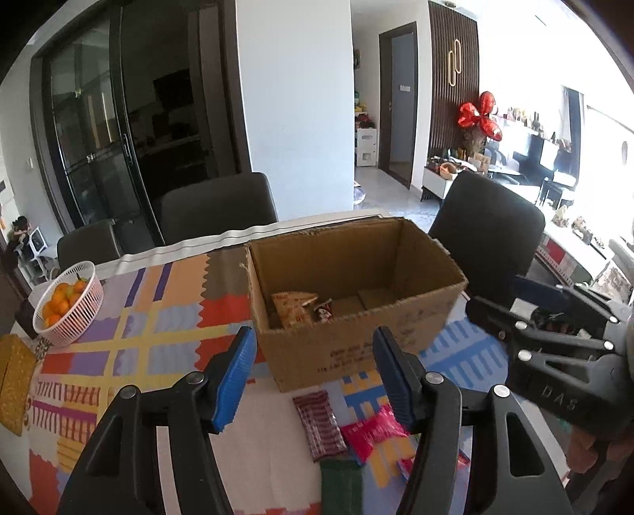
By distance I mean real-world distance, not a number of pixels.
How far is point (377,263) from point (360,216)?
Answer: Approx. 31.8 cm.
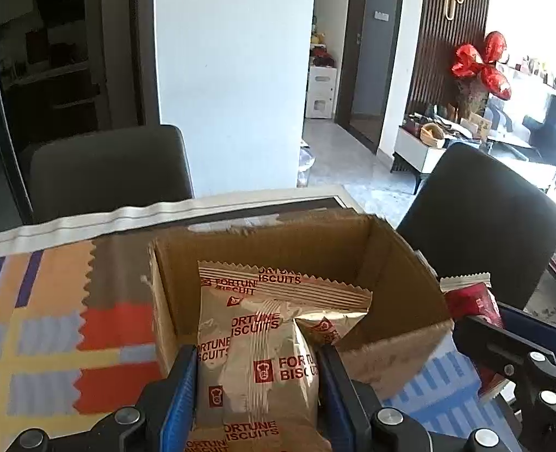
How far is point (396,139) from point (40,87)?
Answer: Approx. 328.3 cm.
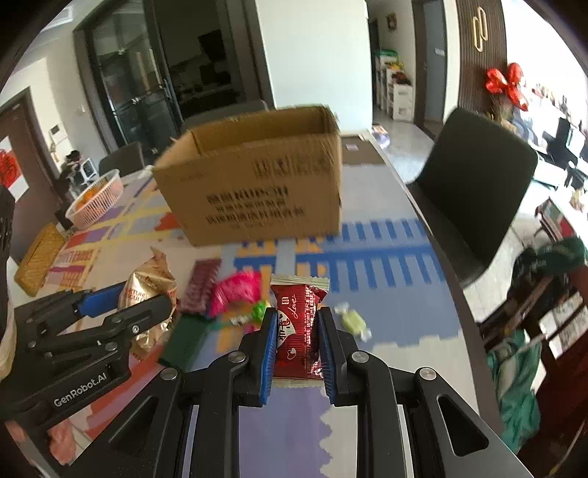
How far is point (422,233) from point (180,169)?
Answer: Approx. 33.9 cm.
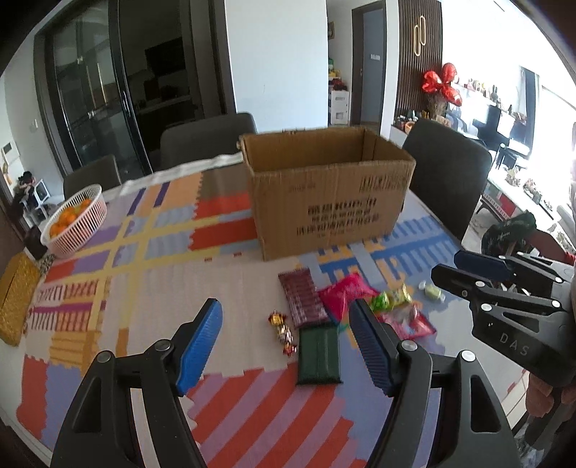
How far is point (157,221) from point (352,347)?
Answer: Approx. 45.7 cm.
